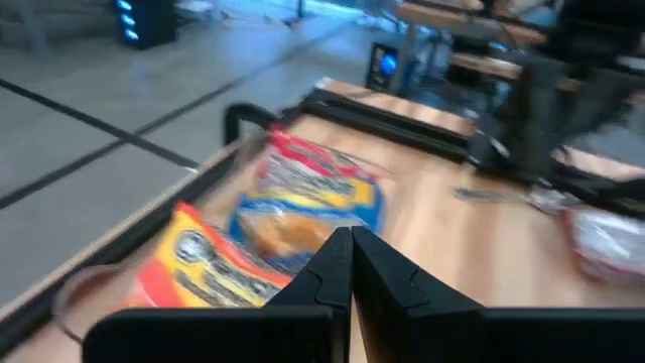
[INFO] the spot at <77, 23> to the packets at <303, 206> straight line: 378.2 centimetres
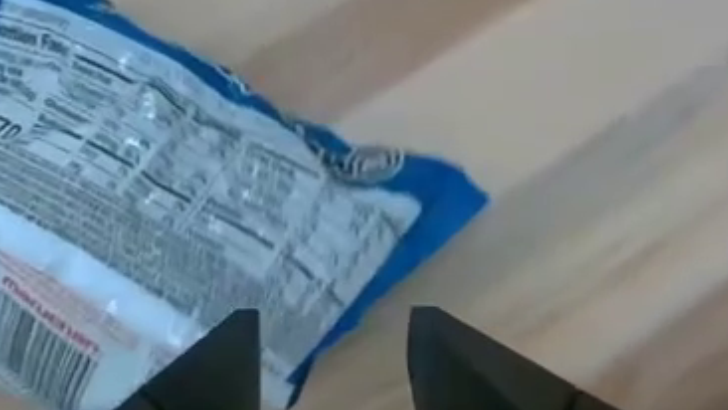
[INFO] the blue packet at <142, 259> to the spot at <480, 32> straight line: 12.2 centimetres
